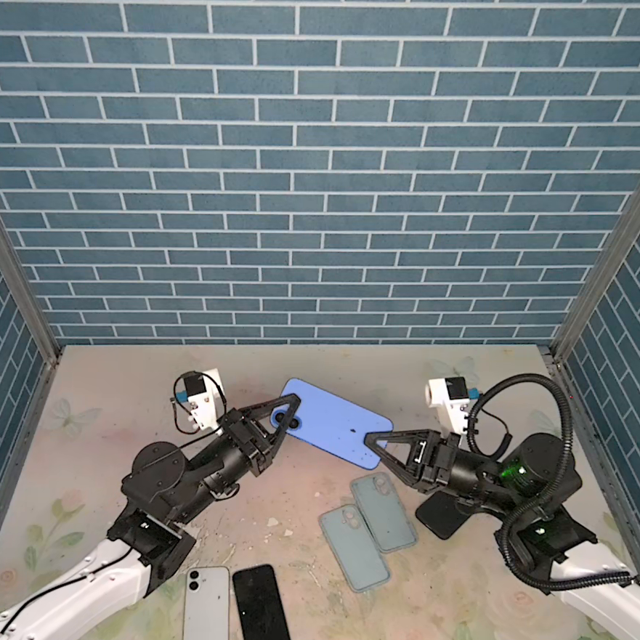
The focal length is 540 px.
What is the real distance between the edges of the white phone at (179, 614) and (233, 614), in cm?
8.6
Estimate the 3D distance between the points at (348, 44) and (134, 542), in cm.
75.6
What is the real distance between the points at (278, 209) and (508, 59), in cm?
42.9
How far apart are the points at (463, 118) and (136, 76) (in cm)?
52.7
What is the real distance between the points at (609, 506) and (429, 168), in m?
0.71
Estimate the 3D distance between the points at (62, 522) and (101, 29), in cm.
79.3
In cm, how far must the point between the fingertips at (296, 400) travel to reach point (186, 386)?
14.0
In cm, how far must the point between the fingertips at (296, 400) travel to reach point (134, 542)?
25.5
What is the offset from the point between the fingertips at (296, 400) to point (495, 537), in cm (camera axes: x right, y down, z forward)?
22.5, 15.5, -7.1
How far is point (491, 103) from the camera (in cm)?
85.9
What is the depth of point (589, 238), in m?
1.05
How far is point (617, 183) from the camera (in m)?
0.96
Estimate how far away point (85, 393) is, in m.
1.17
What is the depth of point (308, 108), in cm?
86.4
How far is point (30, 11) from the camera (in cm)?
76.3
